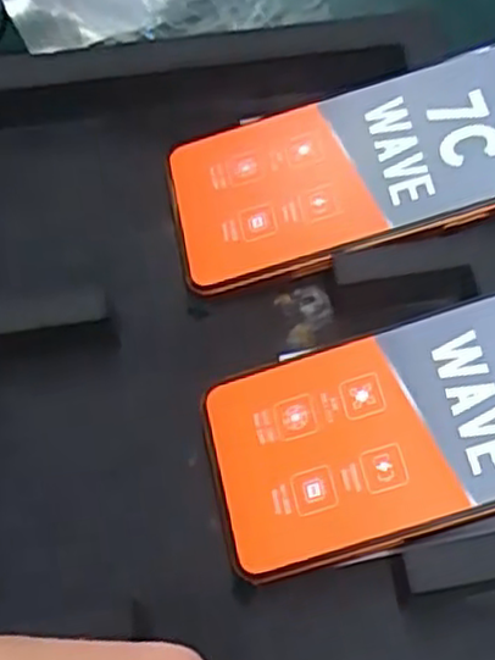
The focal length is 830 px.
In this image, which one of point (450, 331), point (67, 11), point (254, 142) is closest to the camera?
point (450, 331)

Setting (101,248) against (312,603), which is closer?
(312,603)

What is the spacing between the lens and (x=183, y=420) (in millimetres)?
310

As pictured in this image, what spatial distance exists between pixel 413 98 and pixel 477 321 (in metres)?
0.104

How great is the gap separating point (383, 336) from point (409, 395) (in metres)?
0.024

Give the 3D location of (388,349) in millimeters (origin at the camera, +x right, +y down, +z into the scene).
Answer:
(50, 7, 290)

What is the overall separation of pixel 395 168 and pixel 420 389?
0.091m

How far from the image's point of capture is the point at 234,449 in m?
0.290

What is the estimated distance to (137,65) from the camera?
0.371 m

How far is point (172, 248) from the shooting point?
0.347 m

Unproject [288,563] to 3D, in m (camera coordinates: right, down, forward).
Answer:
(0.013, 0.076, 0.267)

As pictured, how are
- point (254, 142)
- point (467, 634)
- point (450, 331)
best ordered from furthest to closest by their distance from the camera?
point (254, 142) → point (450, 331) → point (467, 634)

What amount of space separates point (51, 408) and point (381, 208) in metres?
0.142

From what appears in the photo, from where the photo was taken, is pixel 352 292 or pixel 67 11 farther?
pixel 67 11

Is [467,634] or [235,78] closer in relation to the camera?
[467,634]

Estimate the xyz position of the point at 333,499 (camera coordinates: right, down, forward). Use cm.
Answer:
(2.9, 5.7, 27.2)

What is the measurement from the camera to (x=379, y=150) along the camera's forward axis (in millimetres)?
328

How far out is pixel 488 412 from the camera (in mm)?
269

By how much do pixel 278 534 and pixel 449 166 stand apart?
0.153 meters

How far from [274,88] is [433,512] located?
8.01 inches

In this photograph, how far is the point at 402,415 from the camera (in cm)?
27.9

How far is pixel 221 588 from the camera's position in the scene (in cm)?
27.5

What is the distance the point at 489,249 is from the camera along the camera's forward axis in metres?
0.311
